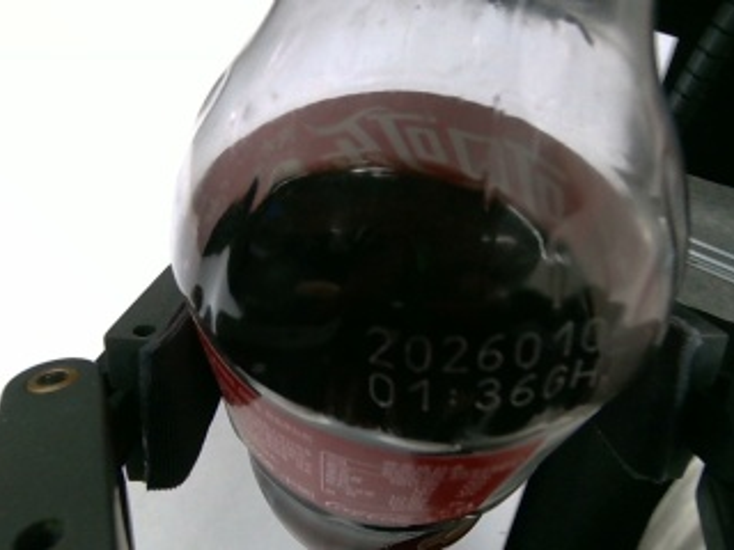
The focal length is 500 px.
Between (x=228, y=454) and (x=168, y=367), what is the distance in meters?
0.112

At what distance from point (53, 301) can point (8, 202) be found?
73 millimetres

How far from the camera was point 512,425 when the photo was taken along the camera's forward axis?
6.5 centimetres

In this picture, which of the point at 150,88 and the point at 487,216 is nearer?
the point at 487,216

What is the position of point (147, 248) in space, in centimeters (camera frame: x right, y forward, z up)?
(-10.3, 22.9, 1.2)

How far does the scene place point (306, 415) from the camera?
0.213 feet

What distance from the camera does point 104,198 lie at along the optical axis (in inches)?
9.72

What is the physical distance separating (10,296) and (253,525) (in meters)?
0.144

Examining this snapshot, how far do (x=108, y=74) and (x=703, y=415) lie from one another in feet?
1.167

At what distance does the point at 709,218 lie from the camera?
136.0 centimetres

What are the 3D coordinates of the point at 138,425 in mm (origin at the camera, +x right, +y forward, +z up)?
(-36, 77, -24)

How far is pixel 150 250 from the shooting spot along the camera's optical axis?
0.751 ft

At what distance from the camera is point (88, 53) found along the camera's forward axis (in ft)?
1.072

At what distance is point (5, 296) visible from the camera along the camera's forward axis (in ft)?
0.679

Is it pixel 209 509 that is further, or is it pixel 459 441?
pixel 209 509

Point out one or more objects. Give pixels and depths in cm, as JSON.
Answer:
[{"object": "bottle", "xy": [430, 310], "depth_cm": 5.9}]

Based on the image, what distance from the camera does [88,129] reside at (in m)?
0.279
